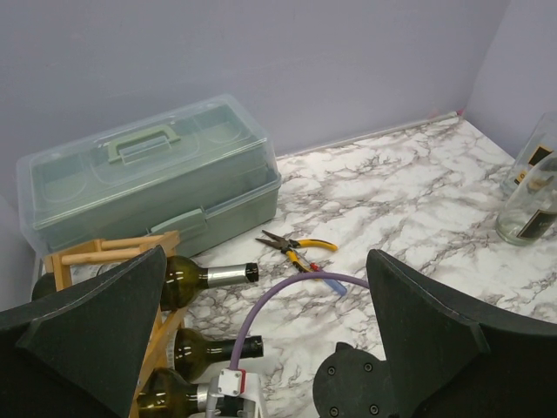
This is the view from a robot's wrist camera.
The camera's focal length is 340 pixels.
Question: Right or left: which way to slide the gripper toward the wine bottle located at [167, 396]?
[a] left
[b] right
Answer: [a] left

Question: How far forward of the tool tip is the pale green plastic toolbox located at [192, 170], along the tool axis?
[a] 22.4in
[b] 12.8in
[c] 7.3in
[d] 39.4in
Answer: [b] 12.8in

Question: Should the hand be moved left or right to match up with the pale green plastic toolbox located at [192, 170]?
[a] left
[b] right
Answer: [a] left

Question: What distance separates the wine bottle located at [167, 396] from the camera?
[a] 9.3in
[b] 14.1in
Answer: [b] 14.1in

